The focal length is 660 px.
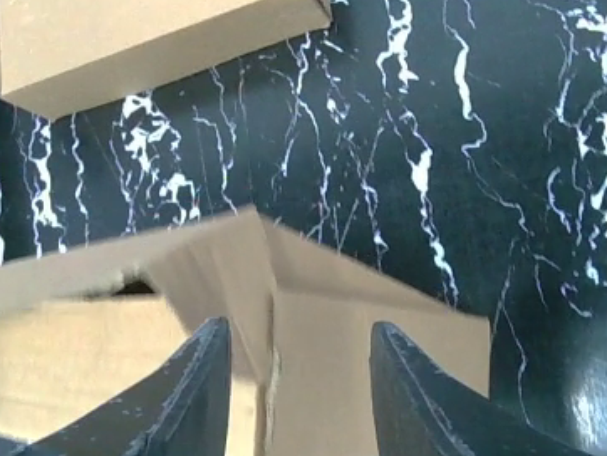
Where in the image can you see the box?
[15, 361]

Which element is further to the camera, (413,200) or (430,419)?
(413,200)

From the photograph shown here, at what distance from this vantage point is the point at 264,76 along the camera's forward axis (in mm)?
499

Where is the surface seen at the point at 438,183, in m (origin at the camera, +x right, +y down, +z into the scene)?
(0.089, -0.029, 0.437)

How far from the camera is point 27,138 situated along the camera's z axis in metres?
0.576

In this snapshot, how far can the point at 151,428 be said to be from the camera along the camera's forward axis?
8.6 cm

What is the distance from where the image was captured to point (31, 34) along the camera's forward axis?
50.9 centimetres

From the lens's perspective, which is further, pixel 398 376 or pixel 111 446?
pixel 398 376

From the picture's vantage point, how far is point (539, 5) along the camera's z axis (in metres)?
0.432

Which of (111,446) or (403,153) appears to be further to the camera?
(403,153)

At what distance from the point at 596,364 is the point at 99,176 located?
1.293 ft

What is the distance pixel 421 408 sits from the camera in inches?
3.63

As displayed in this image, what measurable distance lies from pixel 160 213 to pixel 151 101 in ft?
0.308

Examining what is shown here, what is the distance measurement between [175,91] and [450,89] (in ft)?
0.714

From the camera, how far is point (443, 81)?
0.447 meters

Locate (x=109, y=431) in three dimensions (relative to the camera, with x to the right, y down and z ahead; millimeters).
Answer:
(-25, 26, 84)

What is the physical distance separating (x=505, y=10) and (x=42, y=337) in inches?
13.76

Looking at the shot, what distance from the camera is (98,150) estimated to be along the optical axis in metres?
0.545
